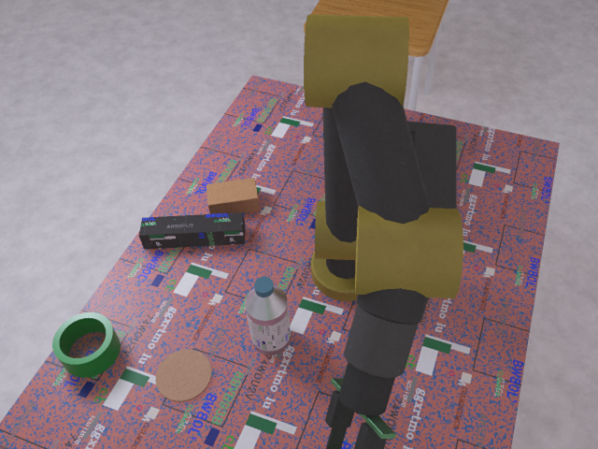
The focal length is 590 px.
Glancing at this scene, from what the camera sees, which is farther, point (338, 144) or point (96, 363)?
point (96, 363)

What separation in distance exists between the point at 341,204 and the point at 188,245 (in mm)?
414

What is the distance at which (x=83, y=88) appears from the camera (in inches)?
101.64

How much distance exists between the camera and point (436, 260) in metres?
0.612

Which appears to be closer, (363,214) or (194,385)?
(363,214)

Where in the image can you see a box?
(192, 230)

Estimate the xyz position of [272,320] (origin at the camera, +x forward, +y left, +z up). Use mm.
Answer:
(932, 42, -150)

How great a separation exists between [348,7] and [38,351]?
150.1 centimetres

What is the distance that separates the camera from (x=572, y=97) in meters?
2.438

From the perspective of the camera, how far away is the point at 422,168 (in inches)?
50.24

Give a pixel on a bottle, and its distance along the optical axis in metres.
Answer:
[268, 317], 0.928 metres

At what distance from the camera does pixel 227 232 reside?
1.145 metres

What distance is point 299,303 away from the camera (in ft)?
3.550

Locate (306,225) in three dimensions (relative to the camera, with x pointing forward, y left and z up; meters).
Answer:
(1.200, -0.015, -0.003)

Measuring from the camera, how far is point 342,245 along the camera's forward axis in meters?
0.984

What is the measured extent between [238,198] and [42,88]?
1783mm

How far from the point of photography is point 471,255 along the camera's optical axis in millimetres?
1136

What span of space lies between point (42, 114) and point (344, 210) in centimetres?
199.1
